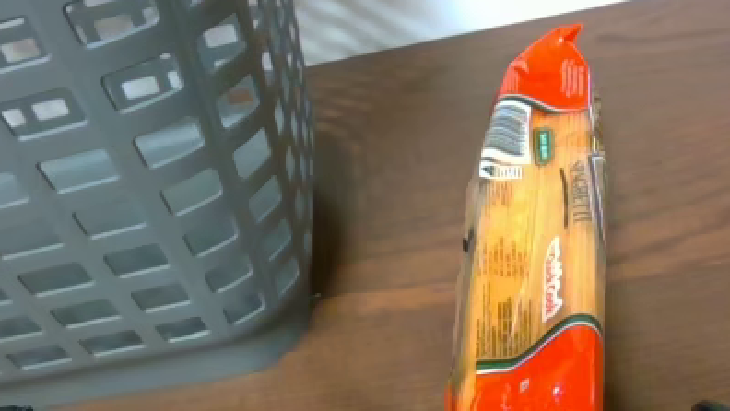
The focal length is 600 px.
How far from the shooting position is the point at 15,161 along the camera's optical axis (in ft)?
0.641

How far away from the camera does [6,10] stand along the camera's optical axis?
0.543 ft

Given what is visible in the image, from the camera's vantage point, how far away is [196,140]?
0.215 meters

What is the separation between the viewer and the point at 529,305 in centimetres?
23.8

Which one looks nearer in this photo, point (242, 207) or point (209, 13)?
point (209, 13)

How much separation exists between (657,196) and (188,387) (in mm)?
279

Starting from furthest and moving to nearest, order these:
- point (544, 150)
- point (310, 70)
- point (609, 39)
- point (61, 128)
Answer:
point (310, 70), point (609, 39), point (544, 150), point (61, 128)

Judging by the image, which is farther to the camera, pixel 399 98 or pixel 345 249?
pixel 399 98

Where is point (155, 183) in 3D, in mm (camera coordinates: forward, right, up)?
(209, -73, 8)

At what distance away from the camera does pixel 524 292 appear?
247 mm

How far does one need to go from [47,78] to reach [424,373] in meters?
0.198

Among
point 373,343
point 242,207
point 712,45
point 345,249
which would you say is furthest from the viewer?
point 712,45

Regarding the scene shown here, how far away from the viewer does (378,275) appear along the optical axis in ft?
1.114

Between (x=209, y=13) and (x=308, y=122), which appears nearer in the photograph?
(x=209, y=13)

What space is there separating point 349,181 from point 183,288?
7.65 inches

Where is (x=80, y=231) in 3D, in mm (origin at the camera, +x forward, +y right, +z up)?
(217, -104, -10)

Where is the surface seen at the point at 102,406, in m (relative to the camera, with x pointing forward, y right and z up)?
(0.304, -0.137, -0.105)

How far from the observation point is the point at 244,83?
23.5 cm

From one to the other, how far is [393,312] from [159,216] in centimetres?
14.2

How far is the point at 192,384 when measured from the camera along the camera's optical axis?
0.993 ft

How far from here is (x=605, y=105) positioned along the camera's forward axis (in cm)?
43.1

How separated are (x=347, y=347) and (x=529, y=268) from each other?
0.102 m

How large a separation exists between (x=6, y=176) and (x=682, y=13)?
1.727 ft
